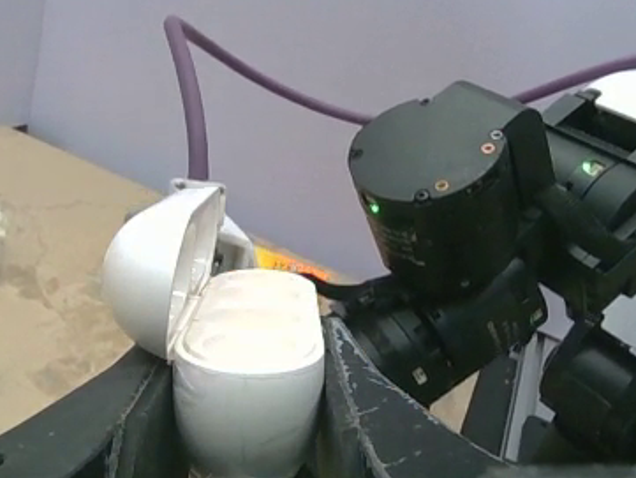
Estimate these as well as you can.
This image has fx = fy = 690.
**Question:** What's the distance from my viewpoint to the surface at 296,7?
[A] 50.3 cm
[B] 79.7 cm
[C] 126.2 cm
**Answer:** [B] 79.7 cm

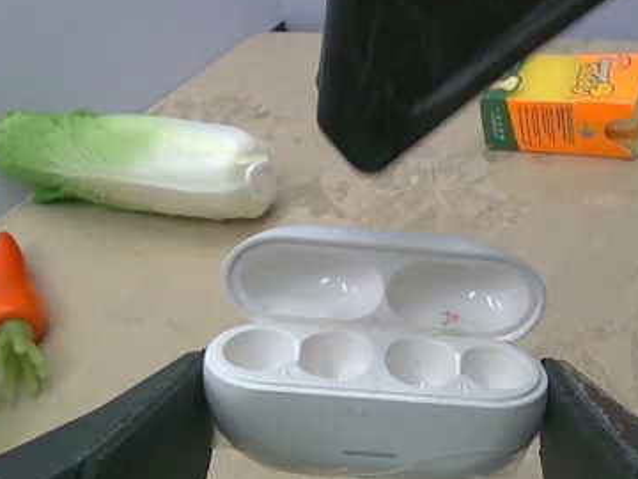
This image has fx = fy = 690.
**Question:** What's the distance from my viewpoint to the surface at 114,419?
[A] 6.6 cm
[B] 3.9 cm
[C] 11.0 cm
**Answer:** [C] 11.0 cm

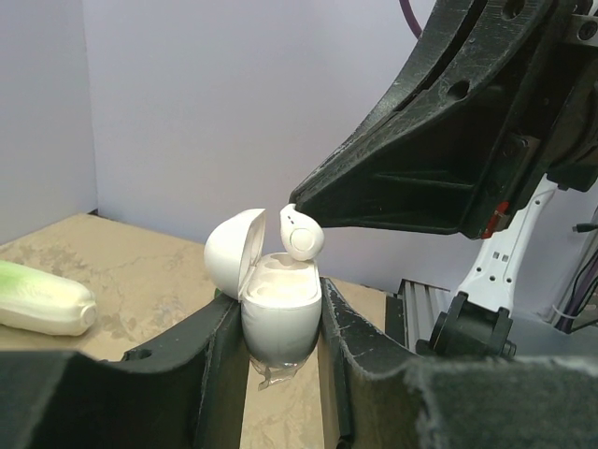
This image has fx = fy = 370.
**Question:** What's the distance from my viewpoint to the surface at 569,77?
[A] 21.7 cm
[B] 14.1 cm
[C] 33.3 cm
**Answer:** [B] 14.1 cm

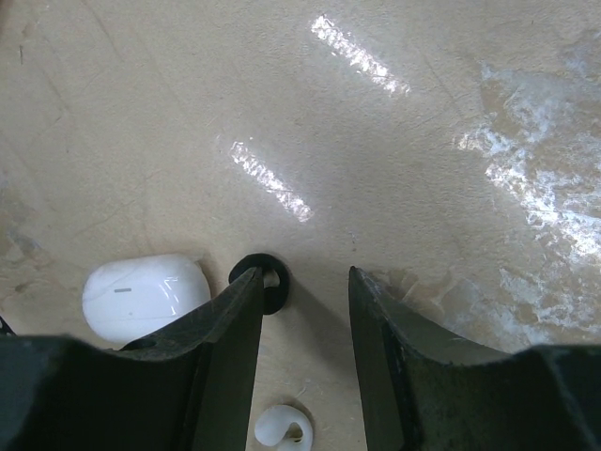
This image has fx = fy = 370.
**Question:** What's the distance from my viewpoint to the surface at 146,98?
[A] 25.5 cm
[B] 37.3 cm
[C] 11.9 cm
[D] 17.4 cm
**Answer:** [D] 17.4 cm

